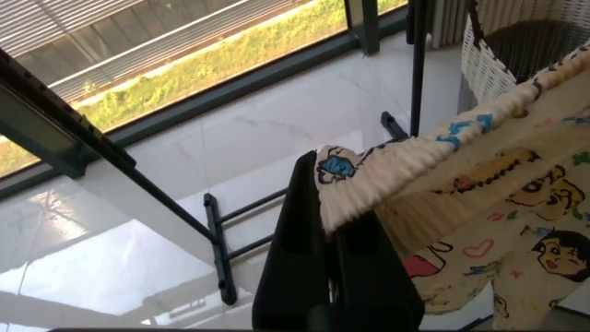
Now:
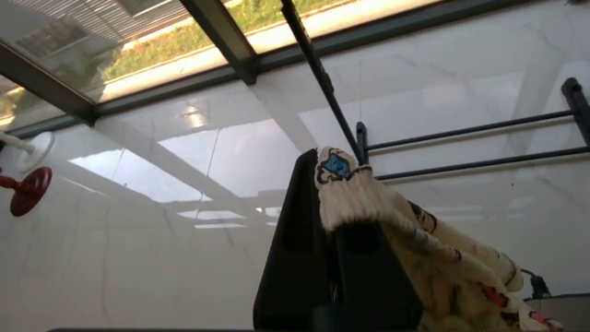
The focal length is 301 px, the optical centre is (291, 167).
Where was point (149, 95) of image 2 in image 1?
out of view
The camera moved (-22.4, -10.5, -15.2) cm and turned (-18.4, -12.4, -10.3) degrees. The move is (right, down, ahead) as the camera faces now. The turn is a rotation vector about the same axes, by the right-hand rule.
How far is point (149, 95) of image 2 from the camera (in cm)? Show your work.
Match in image 1: out of view, so can't triangulate
Depth: about 156.2 cm
